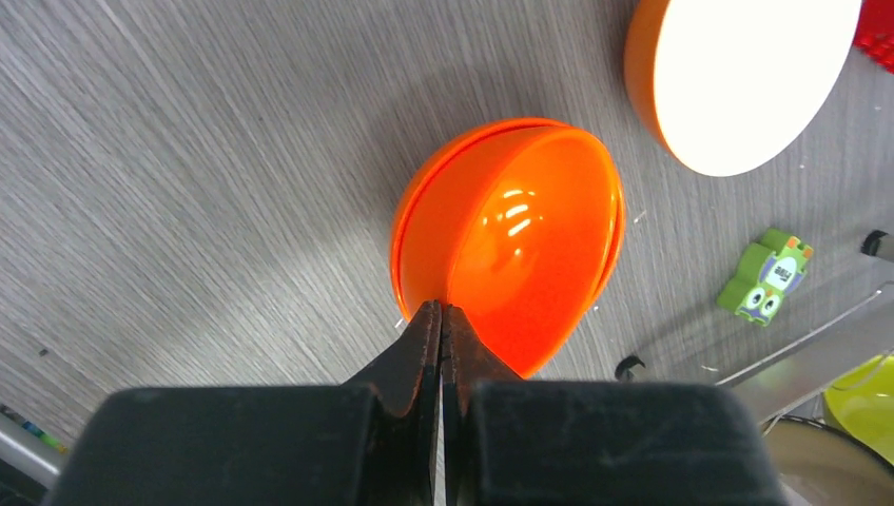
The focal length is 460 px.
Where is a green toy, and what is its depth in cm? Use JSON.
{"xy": [771, 271], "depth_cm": 33.3}
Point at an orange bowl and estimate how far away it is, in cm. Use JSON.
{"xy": [507, 237], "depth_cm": 20.5}
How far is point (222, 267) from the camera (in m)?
0.211
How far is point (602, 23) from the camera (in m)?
0.229
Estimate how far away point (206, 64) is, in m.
0.178
